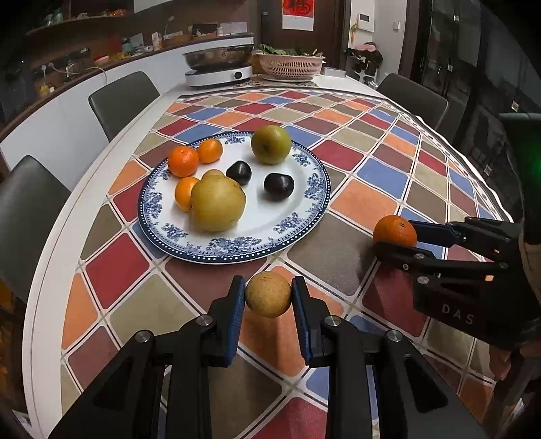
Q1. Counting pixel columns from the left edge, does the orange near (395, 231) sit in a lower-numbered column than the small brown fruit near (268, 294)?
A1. no

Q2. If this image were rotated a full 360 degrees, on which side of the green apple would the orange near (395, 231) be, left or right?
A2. right

